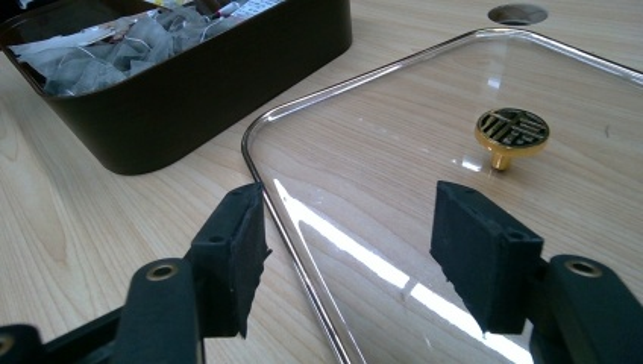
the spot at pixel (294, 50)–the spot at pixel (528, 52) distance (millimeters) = 184
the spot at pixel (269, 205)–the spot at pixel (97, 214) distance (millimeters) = 113
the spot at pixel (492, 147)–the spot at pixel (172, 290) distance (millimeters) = 154
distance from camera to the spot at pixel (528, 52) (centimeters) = 25.8
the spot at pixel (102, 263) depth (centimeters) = 17.9
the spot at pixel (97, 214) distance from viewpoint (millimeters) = 206
